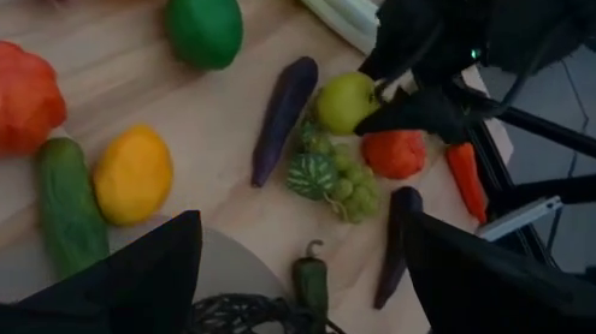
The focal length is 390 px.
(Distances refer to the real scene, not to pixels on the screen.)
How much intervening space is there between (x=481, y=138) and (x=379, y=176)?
308 mm

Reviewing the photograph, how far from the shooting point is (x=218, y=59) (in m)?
0.349

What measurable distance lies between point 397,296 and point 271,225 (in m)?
0.226

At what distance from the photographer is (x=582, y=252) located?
3.585 meters

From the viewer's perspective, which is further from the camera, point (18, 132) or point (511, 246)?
point (511, 246)

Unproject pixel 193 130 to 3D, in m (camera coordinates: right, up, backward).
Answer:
(-0.101, 0.035, -0.368)

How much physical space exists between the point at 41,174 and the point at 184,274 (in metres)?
0.231

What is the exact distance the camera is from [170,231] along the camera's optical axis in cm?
8.6

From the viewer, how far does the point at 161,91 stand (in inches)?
13.88

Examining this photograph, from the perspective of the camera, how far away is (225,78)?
1.319 feet

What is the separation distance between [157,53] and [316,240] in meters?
0.261

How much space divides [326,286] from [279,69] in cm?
24.9

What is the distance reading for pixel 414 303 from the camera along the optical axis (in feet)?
1.804

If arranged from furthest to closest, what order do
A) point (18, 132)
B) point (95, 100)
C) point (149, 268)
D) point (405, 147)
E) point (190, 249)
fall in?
point (405, 147), point (95, 100), point (18, 132), point (190, 249), point (149, 268)

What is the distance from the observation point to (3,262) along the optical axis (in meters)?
0.254

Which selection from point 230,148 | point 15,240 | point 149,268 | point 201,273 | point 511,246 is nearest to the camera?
point 149,268

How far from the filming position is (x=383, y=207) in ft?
1.769

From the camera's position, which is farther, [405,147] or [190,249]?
[405,147]

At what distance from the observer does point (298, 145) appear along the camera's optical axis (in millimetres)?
445

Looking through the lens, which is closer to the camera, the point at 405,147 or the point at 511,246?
the point at 405,147

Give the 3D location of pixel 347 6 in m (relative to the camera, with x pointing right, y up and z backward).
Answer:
(0.062, 0.204, -0.497)

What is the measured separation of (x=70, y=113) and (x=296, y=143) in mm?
237

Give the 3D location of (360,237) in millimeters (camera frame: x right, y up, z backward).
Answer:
(78, -88, -498)
